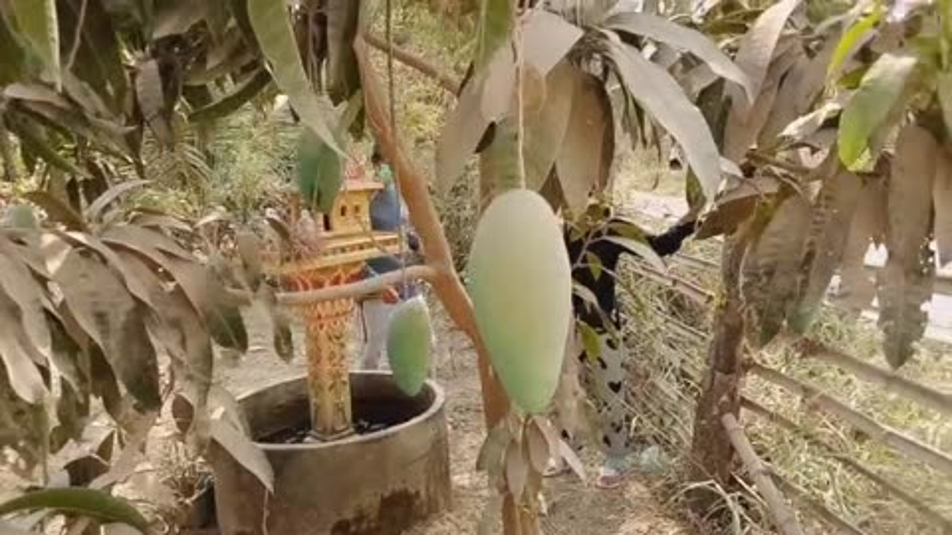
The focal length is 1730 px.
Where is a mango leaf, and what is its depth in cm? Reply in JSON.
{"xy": [907, 244], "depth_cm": 154.8}
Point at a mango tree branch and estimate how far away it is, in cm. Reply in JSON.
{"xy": [429, 230], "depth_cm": 173.6}
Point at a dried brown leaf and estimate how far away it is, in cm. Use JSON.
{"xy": [826, 244], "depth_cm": 159.6}
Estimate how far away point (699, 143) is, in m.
1.336
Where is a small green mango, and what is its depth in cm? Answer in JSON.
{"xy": [522, 296], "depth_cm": 119.7}
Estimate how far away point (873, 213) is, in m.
1.598
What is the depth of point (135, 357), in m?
1.530
